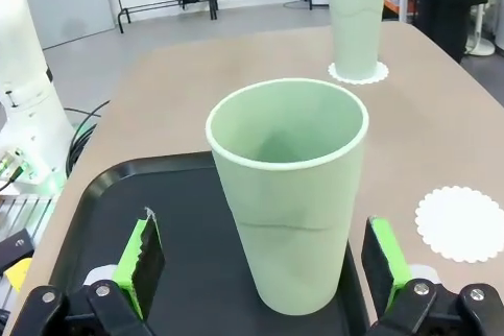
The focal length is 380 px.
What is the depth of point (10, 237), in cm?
51.3
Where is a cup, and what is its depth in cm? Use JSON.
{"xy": [287, 187], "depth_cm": 17.0}
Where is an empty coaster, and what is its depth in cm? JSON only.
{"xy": [461, 222], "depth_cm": 31.0}
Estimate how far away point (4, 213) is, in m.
0.585
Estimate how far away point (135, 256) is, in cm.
11.0
